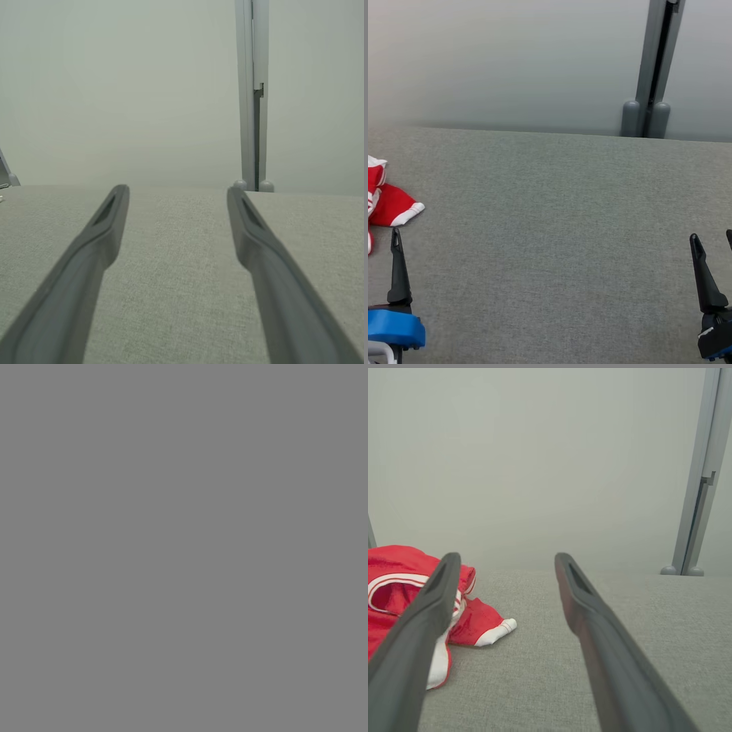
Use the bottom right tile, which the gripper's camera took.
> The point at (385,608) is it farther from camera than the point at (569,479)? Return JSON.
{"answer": false}
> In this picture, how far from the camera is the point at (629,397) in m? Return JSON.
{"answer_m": 0.593}
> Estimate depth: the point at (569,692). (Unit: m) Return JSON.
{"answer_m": 0.240}
